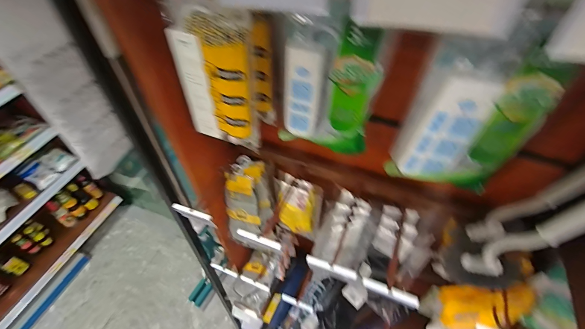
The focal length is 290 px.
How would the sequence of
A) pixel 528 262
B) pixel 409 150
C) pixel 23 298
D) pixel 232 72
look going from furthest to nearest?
pixel 23 298 > pixel 528 262 > pixel 409 150 > pixel 232 72

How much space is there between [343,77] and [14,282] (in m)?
1.949

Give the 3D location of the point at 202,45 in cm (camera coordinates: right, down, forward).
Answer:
(-11.9, -15.8, 38.4)

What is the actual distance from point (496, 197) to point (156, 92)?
626mm

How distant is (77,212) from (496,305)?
1.984m

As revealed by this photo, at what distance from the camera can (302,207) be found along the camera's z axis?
68.4cm

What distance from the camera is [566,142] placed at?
440 millimetres

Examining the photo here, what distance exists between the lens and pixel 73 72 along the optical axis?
37.5cm

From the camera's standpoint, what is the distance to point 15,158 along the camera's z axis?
4.176 ft

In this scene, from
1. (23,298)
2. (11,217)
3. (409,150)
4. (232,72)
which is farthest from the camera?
(23,298)

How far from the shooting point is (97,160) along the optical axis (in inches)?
18.00

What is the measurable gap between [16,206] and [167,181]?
4.388 ft

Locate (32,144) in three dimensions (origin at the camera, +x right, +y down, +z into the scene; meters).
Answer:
(-1.217, -0.095, 1.334)

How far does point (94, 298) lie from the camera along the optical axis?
5.254 feet

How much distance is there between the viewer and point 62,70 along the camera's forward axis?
36.3 centimetres

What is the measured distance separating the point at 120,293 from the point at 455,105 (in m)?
1.892

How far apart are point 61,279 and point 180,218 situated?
4.932ft

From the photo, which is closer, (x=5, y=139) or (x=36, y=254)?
(x=5, y=139)

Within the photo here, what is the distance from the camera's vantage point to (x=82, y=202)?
1708 mm

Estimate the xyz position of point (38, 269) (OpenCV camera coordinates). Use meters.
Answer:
(-1.345, 0.555, 1.506)

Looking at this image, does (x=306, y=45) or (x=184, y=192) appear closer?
(x=306, y=45)

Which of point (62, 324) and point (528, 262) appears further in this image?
point (62, 324)

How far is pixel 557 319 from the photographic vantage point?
488mm
